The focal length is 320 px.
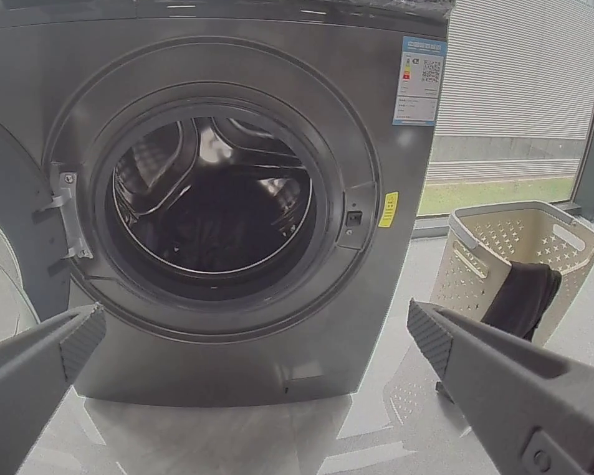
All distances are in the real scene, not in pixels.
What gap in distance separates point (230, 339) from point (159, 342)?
0.118m

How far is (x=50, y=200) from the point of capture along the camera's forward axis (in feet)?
1.026

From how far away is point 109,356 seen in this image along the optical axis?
1.725ft

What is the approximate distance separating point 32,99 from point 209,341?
17.56 inches

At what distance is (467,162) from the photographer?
4.116 ft

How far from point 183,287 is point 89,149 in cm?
26.4

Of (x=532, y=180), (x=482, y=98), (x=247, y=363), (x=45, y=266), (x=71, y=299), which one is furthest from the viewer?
(x=532, y=180)

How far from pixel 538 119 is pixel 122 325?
169.5 centimetres

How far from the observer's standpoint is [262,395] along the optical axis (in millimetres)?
652

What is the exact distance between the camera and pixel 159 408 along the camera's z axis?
63.6 centimetres

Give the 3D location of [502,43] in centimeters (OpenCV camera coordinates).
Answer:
(82.8, -68.0, 100.0)

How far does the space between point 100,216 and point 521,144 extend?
5.260 feet

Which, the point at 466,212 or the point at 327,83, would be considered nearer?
the point at 327,83

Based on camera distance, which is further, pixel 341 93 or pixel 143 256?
pixel 143 256

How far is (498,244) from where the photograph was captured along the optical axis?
34.27 inches

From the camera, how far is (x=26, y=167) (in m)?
0.267

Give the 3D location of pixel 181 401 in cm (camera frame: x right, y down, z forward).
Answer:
(-21.9, 34.6, 62.7)

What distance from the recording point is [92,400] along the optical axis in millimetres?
606

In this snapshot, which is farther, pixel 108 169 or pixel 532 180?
pixel 532 180

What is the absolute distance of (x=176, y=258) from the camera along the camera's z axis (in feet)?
1.776

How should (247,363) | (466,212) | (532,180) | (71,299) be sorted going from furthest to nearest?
(532,180) → (466,212) → (247,363) → (71,299)

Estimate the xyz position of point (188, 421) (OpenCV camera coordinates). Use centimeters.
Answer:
(-20.7, 39.1, 63.1)

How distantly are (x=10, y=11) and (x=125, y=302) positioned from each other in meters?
0.434
